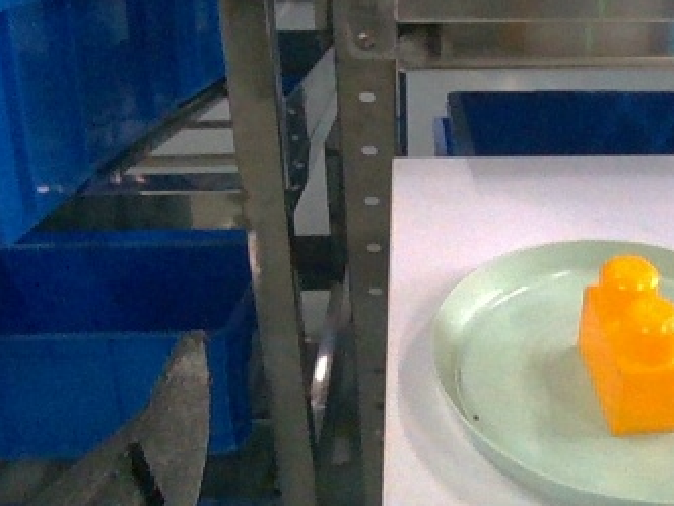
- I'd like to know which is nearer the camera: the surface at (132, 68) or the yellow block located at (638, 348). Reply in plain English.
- Pretty sure it's the yellow block located at (638, 348).
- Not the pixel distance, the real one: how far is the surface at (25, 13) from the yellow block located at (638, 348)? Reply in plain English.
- About 46.8 centimeters, straight-line.
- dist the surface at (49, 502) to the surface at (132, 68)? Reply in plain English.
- About 79.0 centimeters, straight-line.
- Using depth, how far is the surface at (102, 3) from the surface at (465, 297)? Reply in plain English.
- I get 48.4 centimeters.
